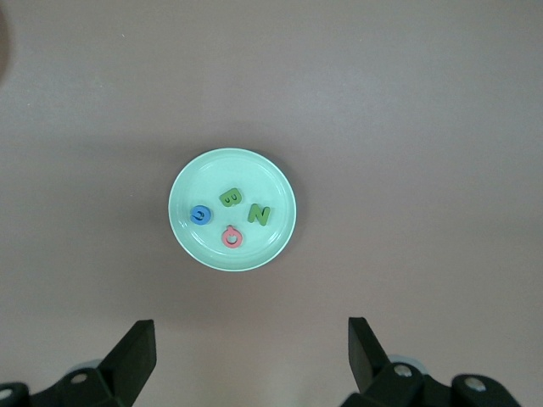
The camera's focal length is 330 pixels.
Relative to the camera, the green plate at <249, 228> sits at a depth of 0.538 m.
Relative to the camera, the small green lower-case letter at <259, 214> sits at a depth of 0.526 m.
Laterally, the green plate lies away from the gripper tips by 0.024 m to the left.
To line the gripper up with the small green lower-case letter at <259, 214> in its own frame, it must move 0.003 m up.
